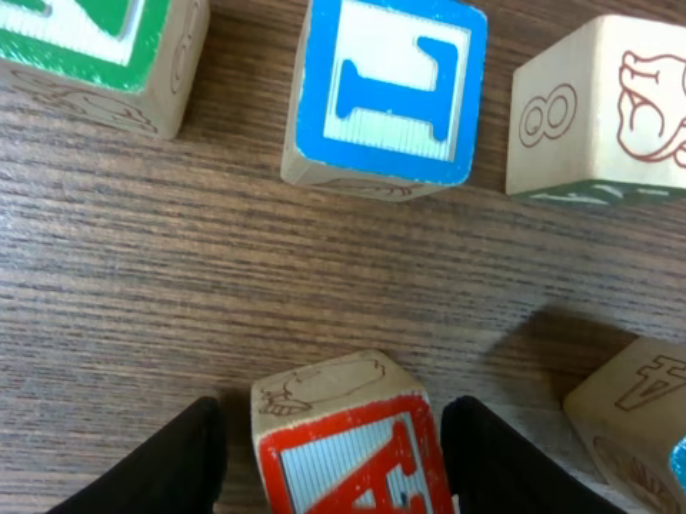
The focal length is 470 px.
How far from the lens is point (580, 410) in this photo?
0.358 feet

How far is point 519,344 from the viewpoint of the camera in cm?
11.5

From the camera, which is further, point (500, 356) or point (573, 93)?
point (500, 356)

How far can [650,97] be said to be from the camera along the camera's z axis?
85 mm

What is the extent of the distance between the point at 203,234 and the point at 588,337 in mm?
98

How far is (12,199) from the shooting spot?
9.3cm

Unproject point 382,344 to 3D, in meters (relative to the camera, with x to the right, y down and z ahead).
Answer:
(0.009, 0.020, 0.108)

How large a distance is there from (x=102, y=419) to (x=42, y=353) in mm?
18

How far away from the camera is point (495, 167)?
11.3cm

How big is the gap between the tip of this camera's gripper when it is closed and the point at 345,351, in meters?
0.017

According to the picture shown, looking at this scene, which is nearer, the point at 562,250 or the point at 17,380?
the point at 17,380

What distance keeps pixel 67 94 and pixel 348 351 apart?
74mm

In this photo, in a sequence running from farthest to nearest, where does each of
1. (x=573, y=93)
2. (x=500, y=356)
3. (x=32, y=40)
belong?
(x=500, y=356) > (x=573, y=93) > (x=32, y=40)

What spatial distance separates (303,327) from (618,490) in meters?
0.085

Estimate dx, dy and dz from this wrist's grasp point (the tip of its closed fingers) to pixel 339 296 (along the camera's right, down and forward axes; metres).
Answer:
(0.000, -0.025, 0.011)

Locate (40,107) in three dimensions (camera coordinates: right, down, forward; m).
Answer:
(-0.061, -0.030, 0.093)

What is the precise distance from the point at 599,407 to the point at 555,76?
0.073 m

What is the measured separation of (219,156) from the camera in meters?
0.100

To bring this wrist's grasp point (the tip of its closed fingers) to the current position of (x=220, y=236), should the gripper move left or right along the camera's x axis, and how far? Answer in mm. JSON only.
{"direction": "left", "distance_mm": 26}

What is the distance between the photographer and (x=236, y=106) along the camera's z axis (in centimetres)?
10.1

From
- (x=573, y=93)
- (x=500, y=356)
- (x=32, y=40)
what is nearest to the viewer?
(x=32, y=40)

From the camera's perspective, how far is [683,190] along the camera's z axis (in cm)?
8.7

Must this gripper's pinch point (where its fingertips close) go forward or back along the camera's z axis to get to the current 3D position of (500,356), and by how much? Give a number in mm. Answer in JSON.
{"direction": "forward", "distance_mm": 19}

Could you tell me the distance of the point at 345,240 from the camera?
0.348ft

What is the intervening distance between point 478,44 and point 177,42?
5.0 centimetres

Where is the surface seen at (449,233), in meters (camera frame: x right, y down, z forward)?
(0.025, -0.006, 0.111)
